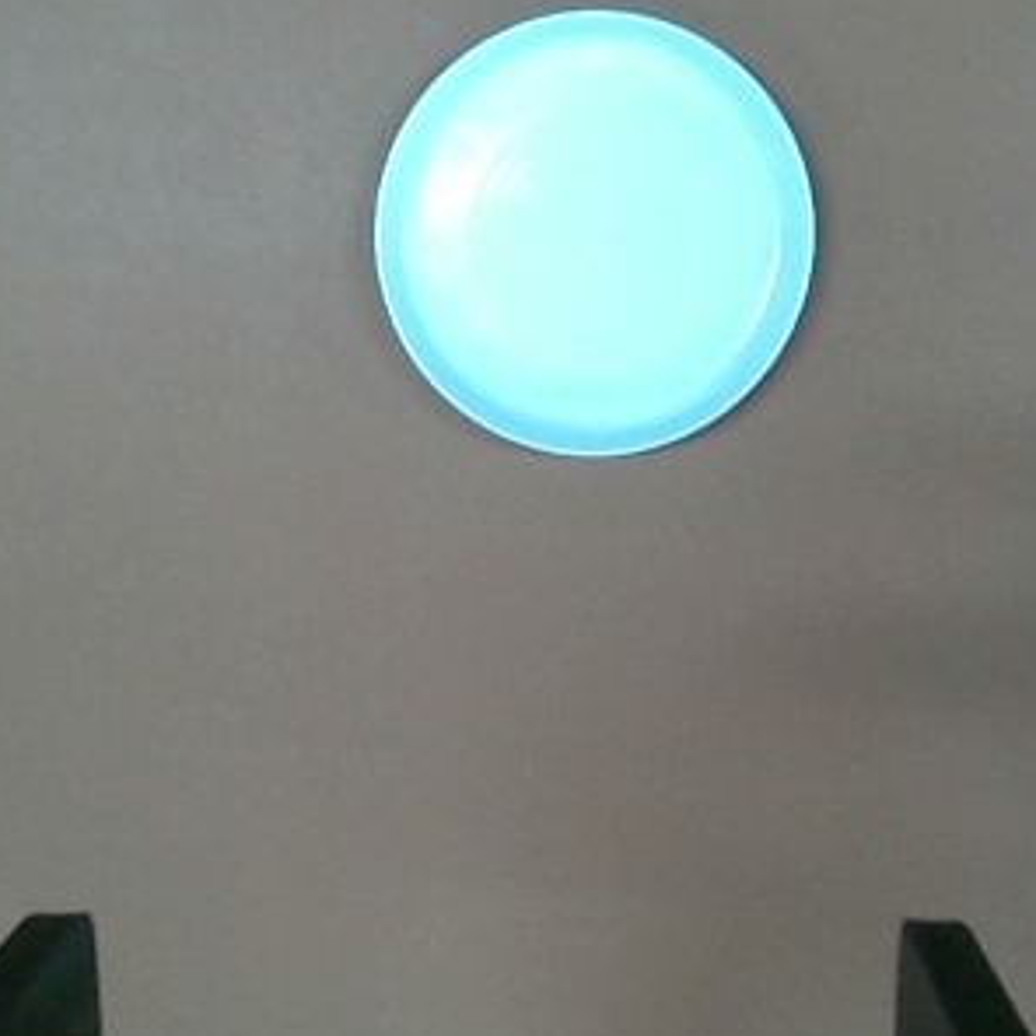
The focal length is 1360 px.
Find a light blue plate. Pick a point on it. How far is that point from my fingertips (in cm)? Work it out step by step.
Where the fingertips would meet: at (496, 997), depth ≈ 16.4 cm
Light blue plate: at (596, 187), depth ≈ 58.1 cm
Ahead = object depth - fingertip depth = 58.1 - 16.4 = 41.7 cm
Right of the fingertips ≈ 1.7 cm
Down from the fingertips ≈ -18.9 cm
Straight-line distance = sqrt(ahead^2 + right^2 + down^2) = sqrt(41.7^2 + 1.7^2 + (-18.9)^2) = 45.8 cm
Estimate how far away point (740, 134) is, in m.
0.570
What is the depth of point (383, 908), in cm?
64.4
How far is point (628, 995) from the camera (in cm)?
64.3
